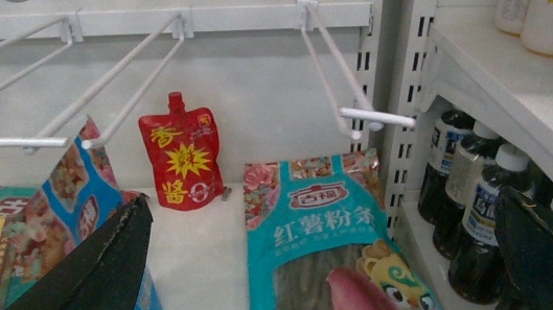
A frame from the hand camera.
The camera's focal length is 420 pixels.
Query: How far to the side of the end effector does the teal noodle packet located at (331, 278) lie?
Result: That's 0.044 metres to the right.
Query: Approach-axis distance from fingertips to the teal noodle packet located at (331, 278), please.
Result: 0.214 metres ahead.
